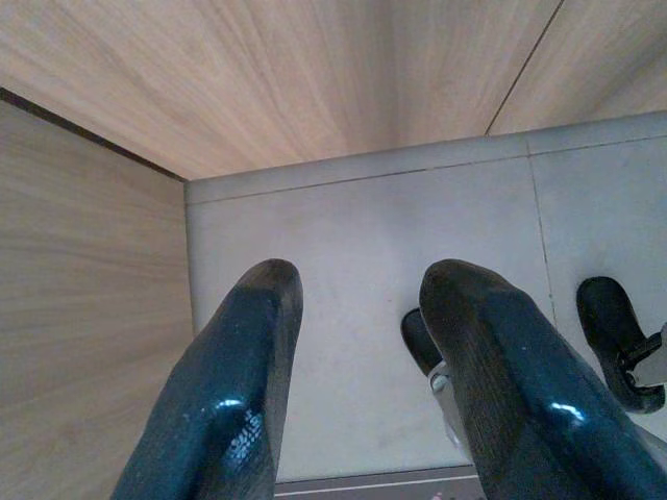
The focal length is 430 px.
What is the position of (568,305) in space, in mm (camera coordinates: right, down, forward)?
(356, 90, 653)

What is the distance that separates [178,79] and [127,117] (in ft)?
0.34

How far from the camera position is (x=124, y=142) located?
20.45 inches

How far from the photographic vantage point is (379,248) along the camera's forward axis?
0.69m

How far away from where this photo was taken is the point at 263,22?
324mm

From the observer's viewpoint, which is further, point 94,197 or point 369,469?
point 369,469

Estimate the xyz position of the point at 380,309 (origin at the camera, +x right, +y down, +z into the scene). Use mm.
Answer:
(68, 100, 684)

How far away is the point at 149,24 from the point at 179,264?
436 millimetres

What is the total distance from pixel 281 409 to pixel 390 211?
63.1cm

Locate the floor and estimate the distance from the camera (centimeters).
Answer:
[354,250], 69.5 centimeters

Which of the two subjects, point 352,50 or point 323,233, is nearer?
point 352,50

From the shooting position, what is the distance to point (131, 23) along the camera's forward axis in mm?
308

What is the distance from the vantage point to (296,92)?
444 mm

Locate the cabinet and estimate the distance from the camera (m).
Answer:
(208,73), 0.387 m

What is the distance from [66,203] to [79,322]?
130 millimetres

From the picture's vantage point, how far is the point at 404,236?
0.69 metres

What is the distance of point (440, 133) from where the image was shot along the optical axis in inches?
24.36

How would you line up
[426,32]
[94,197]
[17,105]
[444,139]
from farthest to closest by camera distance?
[444,139]
[94,197]
[17,105]
[426,32]

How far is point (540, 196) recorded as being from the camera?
2.184 ft
